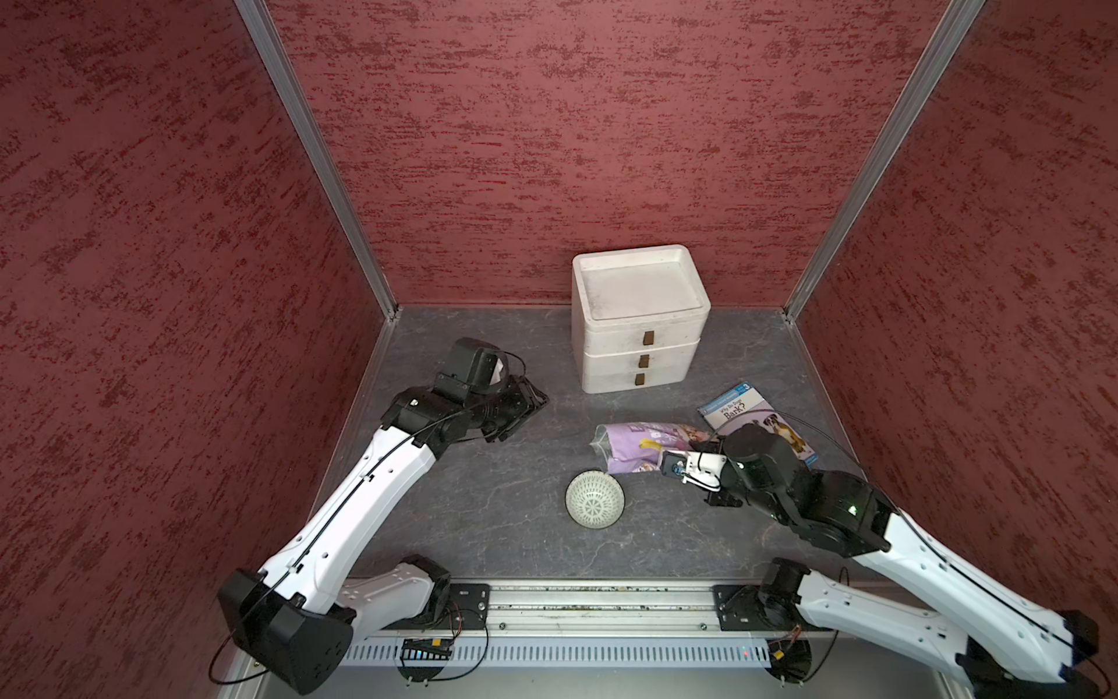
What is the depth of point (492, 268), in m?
1.16
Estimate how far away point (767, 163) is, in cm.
93.0
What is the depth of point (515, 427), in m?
0.67
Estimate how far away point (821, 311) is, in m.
1.15
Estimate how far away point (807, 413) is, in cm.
102.2
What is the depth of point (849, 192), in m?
0.97
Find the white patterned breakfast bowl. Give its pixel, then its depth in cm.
(594, 499), 87.0 cm
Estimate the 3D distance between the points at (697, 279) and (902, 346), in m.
0.43
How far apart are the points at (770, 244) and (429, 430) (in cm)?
98.7
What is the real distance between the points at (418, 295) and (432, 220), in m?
0.28
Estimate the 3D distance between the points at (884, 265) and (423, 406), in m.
0.98
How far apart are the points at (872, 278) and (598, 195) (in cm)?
64.8
